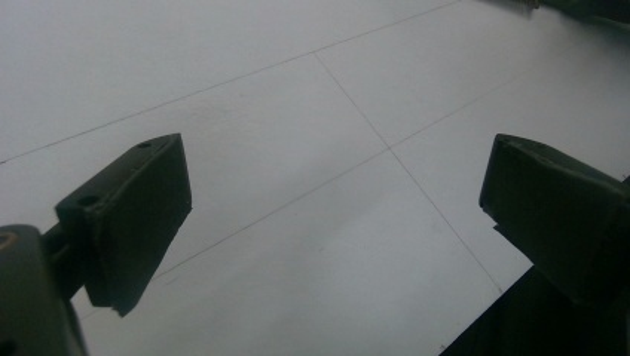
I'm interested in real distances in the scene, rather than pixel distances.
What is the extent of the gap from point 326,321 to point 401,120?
0.140 m

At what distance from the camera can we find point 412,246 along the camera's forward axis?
185mm

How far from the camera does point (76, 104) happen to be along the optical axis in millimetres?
183

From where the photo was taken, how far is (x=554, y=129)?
0.248 metres

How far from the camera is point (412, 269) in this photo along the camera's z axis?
17.9 centimetres

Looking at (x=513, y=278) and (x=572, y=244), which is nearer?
(x=572, y=244)

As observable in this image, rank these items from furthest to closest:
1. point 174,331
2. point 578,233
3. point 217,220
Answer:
point 217,220 → point 174,331 → point 578,233

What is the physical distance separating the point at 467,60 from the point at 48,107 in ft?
0.964

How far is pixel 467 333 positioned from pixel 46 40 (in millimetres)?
299

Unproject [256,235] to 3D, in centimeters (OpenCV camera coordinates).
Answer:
(-3.1, 3.0, 17.1)

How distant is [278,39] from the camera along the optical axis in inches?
9.30

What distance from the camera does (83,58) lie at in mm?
198

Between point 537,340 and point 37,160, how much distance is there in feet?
0.920

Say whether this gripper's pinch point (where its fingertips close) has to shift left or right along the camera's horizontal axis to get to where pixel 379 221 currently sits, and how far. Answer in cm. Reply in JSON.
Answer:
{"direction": "right", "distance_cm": 3.3}

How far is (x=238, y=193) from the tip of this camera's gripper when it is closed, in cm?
8.7

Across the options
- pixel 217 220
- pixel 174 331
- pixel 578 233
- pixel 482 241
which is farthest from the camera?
pixel 482 241

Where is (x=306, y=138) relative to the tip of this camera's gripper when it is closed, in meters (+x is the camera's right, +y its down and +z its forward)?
(-0.010, -0.020, 0.096)

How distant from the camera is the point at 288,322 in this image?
0.510ft

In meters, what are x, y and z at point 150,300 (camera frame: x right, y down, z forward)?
(-0.076, 0.057, 0.148)

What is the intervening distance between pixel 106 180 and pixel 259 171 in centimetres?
12.2

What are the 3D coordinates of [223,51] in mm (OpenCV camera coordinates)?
(-63, -88, 222)

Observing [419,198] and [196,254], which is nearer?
[196,254]

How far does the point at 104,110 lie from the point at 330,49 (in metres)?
0.156

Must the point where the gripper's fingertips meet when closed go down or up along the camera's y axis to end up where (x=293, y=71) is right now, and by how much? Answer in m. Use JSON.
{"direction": "up", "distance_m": 0.070}

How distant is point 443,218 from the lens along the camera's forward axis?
19.7 cm

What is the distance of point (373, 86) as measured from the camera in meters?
0.233

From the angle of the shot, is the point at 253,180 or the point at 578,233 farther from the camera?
the point at 253,180
